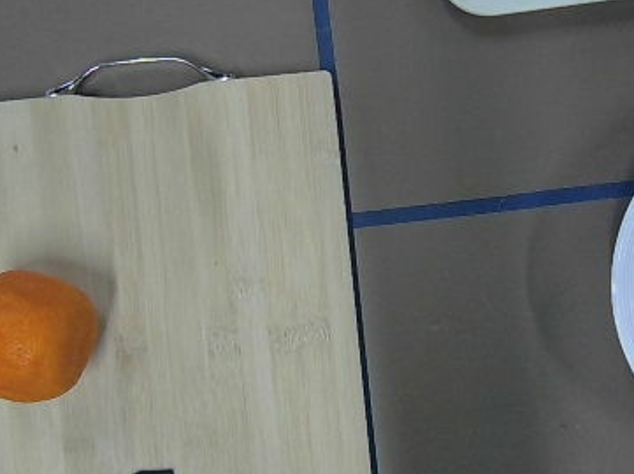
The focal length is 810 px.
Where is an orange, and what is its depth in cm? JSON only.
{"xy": [28, 336], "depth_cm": 43.9}
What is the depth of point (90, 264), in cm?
50.7
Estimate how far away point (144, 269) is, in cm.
50.7
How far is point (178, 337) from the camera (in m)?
0.508
